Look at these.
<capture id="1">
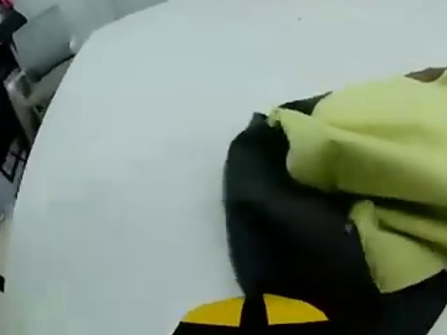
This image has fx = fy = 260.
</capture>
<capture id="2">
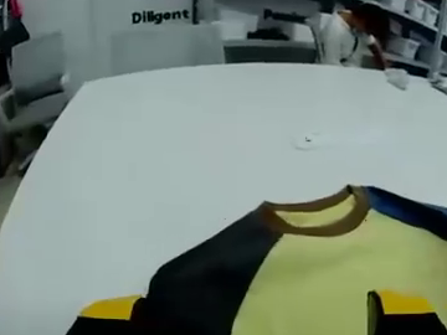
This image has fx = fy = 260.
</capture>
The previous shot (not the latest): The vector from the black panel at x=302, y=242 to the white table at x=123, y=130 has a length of 23.2 cm.
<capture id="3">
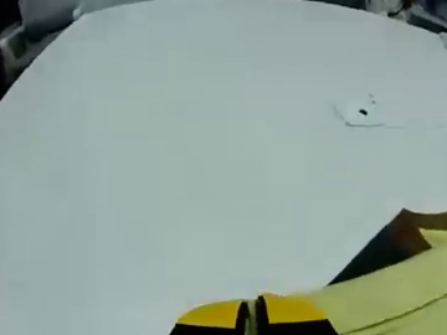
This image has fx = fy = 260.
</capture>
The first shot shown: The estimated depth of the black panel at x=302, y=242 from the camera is 11.8 cm.
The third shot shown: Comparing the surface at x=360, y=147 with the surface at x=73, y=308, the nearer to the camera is the surface at x=73, y=308.
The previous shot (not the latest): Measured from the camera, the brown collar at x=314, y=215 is 27.2 cm away.
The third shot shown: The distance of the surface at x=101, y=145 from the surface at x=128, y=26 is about 35.7 cm.
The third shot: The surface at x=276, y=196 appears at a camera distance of 17.8 cm.
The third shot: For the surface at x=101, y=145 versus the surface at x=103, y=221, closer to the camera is the surface at x=103, y=221.
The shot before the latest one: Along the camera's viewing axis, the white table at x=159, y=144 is 41.1 cm out.
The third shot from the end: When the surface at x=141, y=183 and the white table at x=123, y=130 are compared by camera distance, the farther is the white table at x=123, y=130.
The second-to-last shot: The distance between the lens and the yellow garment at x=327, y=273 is 20.8 cm.
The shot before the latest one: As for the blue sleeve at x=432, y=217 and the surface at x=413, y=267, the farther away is the blue sleeve at x=432, y=217.
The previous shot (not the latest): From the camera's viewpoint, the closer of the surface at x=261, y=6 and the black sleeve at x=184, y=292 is the black sleeve at x=184, y=292.
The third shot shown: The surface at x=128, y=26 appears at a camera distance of 44.5 cm.
